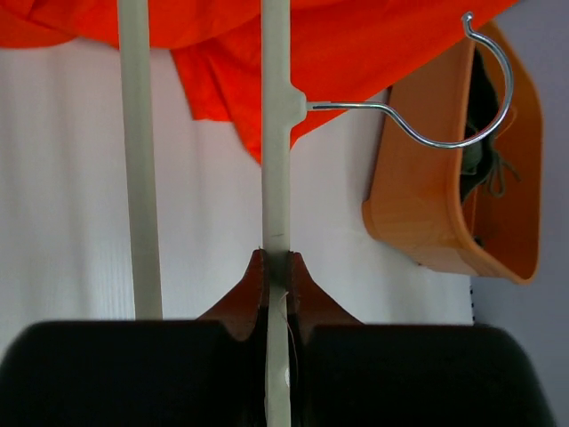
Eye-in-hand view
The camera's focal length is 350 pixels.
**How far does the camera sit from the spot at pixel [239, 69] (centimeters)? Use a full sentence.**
The spot at pixel [239, 69] lies at roughly 40.0 cm from the camera.

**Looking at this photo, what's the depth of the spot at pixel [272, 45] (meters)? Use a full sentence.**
The distance from the camera to the spot at pixel [272, 45] is 0.136 m.

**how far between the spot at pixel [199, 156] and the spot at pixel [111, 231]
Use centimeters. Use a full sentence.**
In the real scene, the spot at pixel [199, 156] and the spot at pixel [111, 231] are separated by 12.8 cm, point to point.

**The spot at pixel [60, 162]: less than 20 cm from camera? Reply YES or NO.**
NO.

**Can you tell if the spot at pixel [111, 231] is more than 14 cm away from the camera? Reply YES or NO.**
YES.

